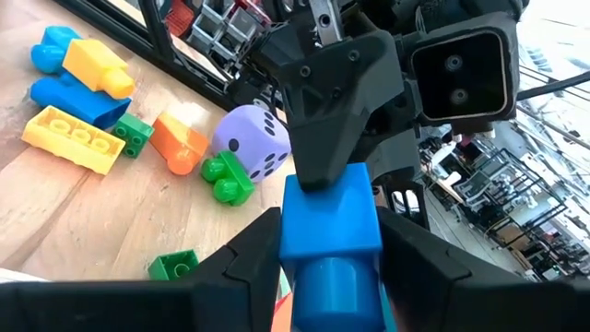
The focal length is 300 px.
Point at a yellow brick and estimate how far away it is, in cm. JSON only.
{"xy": [93, 63], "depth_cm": 26.8}
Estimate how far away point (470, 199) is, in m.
3.654
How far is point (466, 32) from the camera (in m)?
0.142
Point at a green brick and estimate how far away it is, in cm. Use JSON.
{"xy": [132, 130], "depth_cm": 28.6}
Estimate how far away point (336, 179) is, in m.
0.099
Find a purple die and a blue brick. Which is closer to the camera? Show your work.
Purple die: pixel (251, 133), depth: about 36.2 cm
Blue brick: pixel (62, 92), depth: about 25.2 cm
Comparison: 25.2 < 36.2
Closer: blue brick
